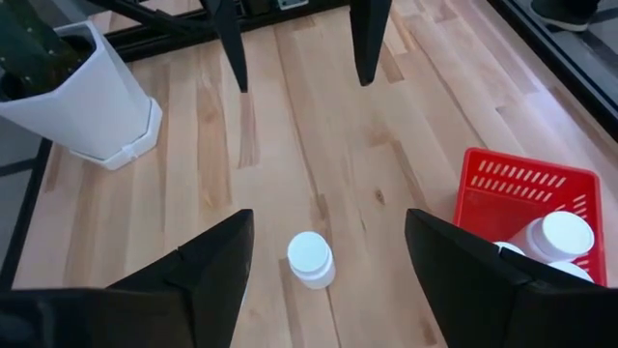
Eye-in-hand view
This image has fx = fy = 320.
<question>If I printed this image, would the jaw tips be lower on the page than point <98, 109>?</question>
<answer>yes</answer>
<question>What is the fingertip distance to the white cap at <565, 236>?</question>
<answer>about 9.3 inches</answer>
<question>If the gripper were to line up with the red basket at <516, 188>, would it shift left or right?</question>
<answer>right</answer>
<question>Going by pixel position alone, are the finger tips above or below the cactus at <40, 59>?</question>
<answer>below</answer>
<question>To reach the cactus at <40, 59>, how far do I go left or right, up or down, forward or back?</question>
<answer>11.5 inches left, 2.0 inches up and 9.9 inches forward</answer>
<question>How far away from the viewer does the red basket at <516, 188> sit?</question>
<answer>about 12.9 inches</answer>
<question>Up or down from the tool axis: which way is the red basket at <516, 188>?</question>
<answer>down</answer>
